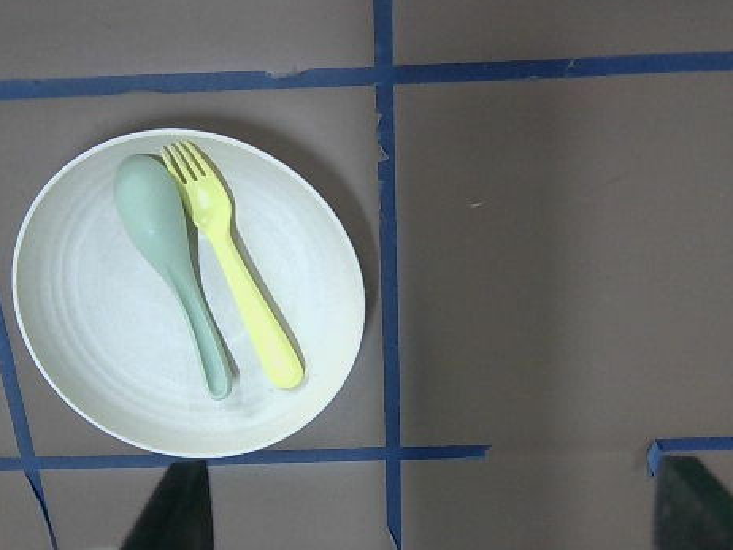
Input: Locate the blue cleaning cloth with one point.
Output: This photo doesn't show any blue cleaning cloth.
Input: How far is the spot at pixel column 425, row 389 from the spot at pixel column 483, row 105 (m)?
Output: The distance is about 0.177m.
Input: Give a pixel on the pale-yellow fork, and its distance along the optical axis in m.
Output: column 235, row 284, 0.434m
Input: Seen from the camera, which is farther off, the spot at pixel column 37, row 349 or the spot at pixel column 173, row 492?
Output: The spot at pixel column 37, row 349.
